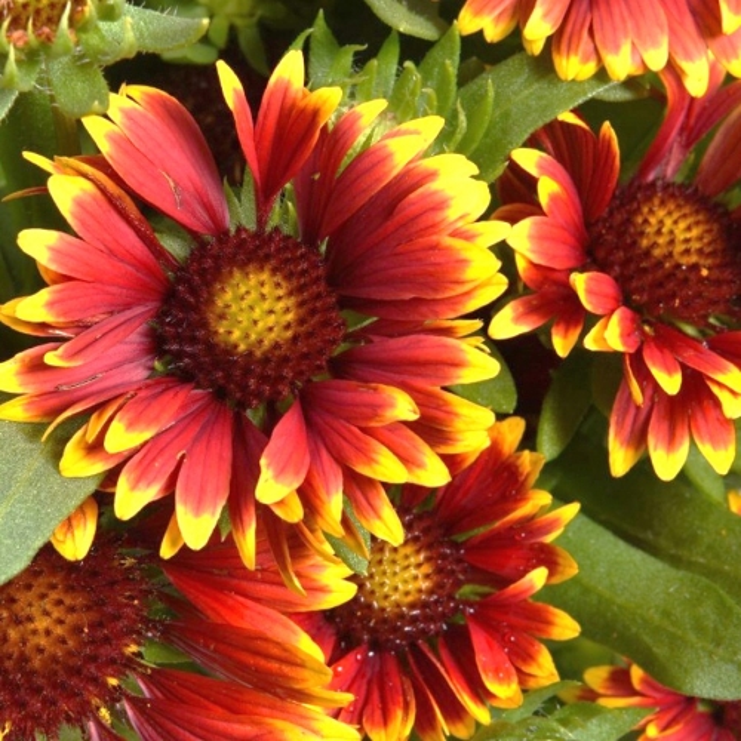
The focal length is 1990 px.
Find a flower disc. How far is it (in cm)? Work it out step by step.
Pixel: (251, 317)
Edges: (162, 353), (328, 288)
Apparent span = sqrt((328 - 162)**2 + (353 - 288)**2) = 178 px
Real span ~ 2.5 cm
Depth = focal length * real span / apparent span = 1990 * 2.5 / 178 = 27.9 cm
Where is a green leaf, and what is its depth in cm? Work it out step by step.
Pixel: (523, 104)
Edges: (470, 154), (603, 73)
Apparent span = sqrt((603 - 470)**2 + (154 - 73)**2) = 156 px
Real span ~ 2.3 cm
Depth = focal length * real span / apparent span = 1990 * 2.3 / 156 = 29.3 cm
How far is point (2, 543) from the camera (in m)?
0.250
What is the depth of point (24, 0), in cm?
26.1
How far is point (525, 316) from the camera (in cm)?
28.5
